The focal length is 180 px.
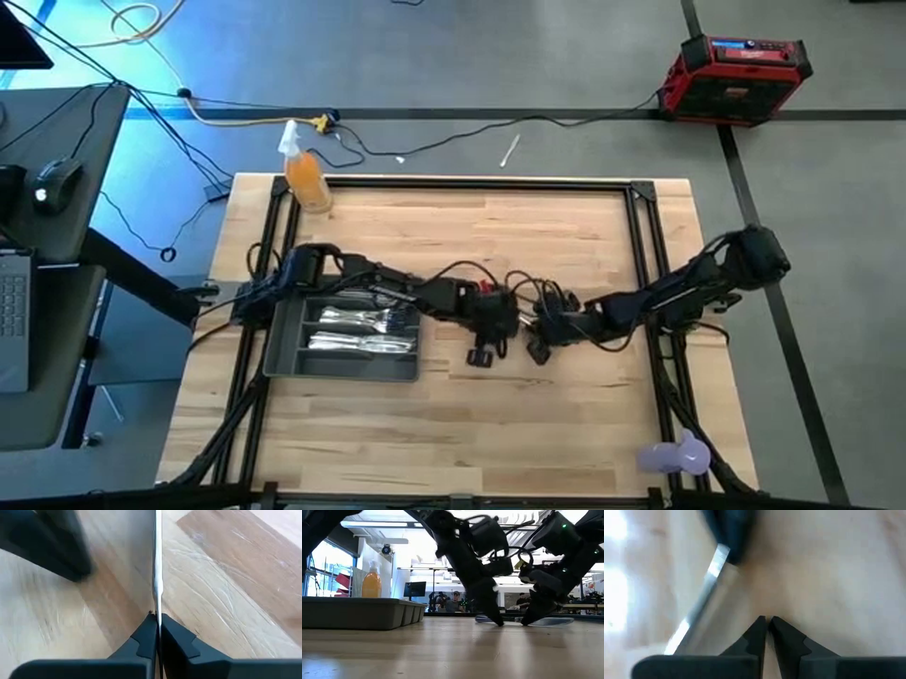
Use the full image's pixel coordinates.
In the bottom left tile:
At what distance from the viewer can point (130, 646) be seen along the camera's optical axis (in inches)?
2.58

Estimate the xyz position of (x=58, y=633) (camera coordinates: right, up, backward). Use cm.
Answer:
(-7.1, -3.0, -13.1)

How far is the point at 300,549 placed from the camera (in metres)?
0.118

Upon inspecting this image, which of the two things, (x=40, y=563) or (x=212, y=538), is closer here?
(x=40, y=563)

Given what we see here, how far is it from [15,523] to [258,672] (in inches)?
4.84

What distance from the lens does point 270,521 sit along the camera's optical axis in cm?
12.6

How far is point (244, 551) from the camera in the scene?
12.3 cm

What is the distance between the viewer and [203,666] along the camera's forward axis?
0.162 ft

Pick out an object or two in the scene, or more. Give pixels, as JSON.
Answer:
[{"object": "knife", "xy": [157, 566]}]

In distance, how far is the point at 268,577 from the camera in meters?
0.116

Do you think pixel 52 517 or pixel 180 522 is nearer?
pixel 52 517

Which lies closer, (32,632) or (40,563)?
(40,563)

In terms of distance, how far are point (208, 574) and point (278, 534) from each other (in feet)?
0.176

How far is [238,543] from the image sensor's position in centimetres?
12.5

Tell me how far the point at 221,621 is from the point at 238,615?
11mm

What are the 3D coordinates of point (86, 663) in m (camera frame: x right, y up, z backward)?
(-0.013, -0.014, -0.034)

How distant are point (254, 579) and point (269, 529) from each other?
0.039m

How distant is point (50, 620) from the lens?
0.134 m
